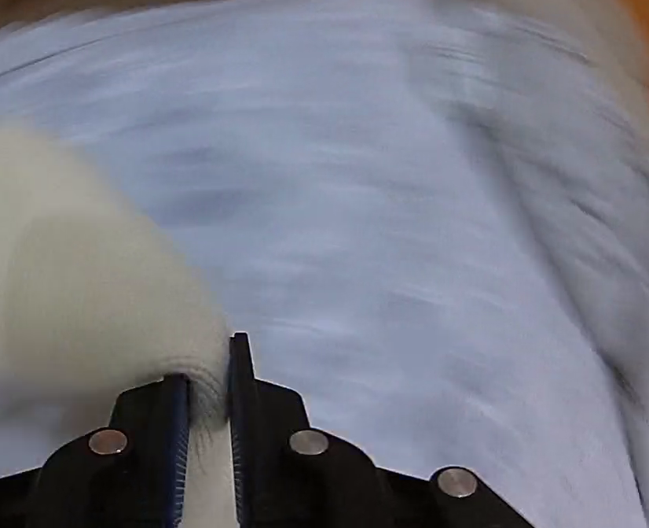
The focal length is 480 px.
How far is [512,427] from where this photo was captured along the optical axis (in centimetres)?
51.1

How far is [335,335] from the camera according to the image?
364 mm

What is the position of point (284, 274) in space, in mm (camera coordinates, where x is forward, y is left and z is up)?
(352, 29, -7)

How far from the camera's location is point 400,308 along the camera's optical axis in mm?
437

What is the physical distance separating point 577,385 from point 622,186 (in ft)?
1.84

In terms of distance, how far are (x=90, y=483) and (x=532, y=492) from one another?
578 millimetres

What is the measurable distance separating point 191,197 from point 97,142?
0.246 feet

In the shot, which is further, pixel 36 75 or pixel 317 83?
pixel 317 83

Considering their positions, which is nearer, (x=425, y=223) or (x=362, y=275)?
(x=362, y=275)

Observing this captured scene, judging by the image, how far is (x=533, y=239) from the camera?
0.79m

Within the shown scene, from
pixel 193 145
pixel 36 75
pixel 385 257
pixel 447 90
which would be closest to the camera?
pixel 36 75

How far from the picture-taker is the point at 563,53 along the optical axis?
1068 mm

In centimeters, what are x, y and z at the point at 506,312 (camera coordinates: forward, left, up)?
(60.6, -24.2, -6.6)

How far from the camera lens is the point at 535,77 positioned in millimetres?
946

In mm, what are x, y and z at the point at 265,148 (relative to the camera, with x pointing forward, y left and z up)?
(395, 48, 96)

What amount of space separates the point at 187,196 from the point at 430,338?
26.5cm

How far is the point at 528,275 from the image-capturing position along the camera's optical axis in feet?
2.36

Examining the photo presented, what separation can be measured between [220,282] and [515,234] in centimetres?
58.7

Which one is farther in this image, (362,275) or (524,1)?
(524,1)

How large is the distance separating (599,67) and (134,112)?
4.860ft

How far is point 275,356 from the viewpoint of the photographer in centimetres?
31.5

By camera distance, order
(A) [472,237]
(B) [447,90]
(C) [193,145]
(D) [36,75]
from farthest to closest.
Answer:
1. (B) [447,90]
2. (A) [472,237]
3. (C) [193,145]
4. (D) [36,75]

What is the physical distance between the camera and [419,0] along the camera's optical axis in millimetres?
1068
